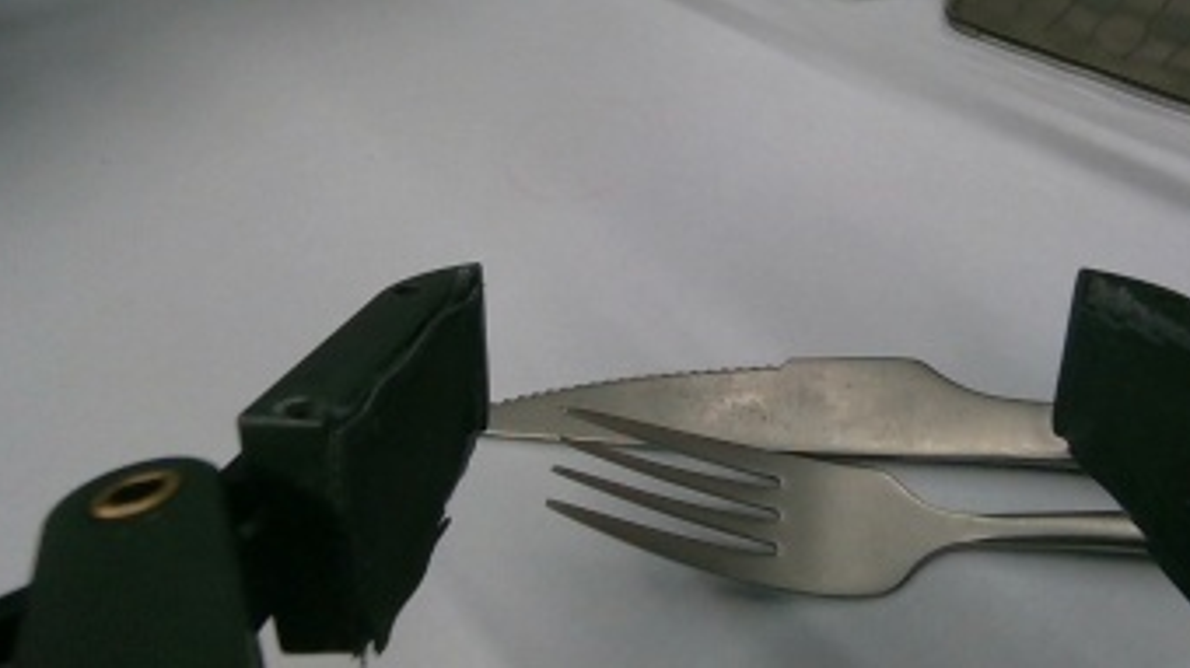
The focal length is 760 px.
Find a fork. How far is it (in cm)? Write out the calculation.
Location: (841, 533)
Endpoints: (832, 591), (856, 468)
Size in pixels = sqrt((856 - 832)^2 + (591 - 468)^2) = 125 px
Physical size ≈ 2.1 cm
Depth = focal length * physical size / size in pixels = 760 * 2.1 / 125 = 12.8 cm
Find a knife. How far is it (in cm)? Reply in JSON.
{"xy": [838, 407], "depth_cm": 14.3}
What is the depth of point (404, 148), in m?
0.21
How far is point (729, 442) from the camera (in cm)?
14.2
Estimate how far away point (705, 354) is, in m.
0.15
